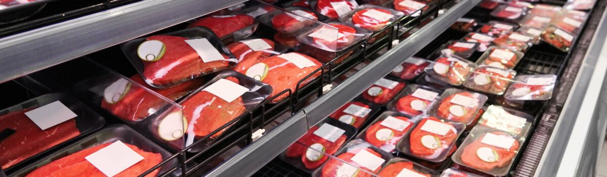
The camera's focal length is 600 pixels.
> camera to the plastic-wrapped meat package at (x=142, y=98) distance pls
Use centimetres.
roughly 110.5 cm
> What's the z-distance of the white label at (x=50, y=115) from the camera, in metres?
roughly 1.118 m
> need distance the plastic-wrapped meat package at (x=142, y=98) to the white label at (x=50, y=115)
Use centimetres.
roughly 17.7 cm
